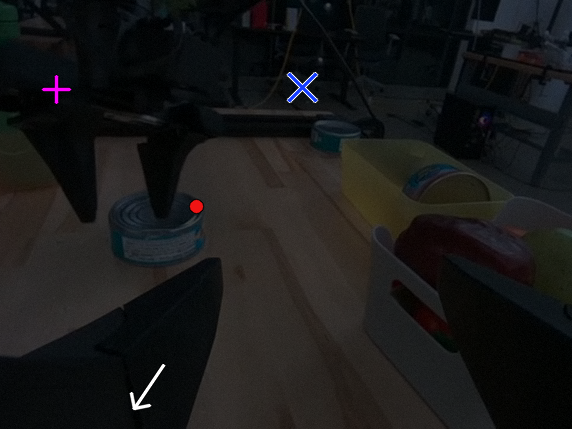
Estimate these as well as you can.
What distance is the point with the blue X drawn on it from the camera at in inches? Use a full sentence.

Measured from the camera, the point with the blue X drawn on it is 184.3 in away.

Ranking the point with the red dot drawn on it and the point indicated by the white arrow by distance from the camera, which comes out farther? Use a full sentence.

Of the point with the red dot drawn on it and the point indicated by the white arrow, the one farther from the camera is the point with the red dot drawn on it.

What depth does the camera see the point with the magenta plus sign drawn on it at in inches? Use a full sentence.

The camera sees the point with the magenta plus sign drawn on it at a depth of 9.1 in.

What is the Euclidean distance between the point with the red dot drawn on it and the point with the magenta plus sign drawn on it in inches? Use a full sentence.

distance from the point with the red dot drawn on it to the point with the magenta plus sign drawn on it is roughly 6.5 in

